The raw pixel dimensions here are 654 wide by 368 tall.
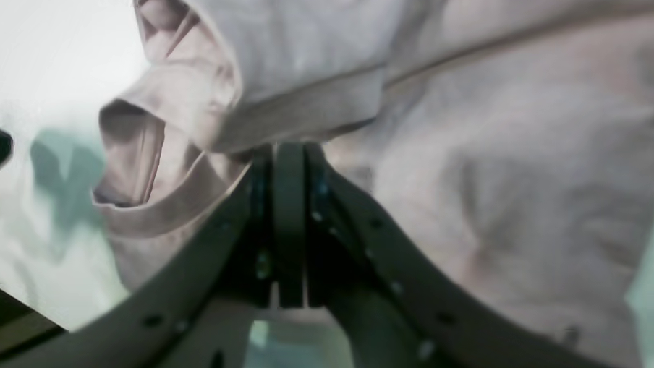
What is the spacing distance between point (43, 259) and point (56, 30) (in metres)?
0.160

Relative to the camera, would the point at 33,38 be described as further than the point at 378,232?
Yes

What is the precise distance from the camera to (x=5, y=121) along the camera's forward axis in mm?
262

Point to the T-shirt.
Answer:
(511,131)

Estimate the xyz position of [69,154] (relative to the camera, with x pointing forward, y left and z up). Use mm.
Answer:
(252, 166, 19)

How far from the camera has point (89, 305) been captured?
0.280m

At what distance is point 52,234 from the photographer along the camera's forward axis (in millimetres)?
275

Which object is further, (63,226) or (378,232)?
(63,226)

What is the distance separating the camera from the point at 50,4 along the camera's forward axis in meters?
0.232

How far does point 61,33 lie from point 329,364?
0.836ft

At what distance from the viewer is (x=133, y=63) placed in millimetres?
224

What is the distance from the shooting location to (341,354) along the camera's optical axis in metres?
0.231

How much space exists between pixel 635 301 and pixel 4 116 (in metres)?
0.374

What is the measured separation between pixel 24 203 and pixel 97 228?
0.206 feet

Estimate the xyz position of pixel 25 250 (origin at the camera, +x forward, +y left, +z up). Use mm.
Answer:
(286, 219, -48)

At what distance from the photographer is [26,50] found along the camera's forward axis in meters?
0.244

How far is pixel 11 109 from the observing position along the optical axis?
0.258m
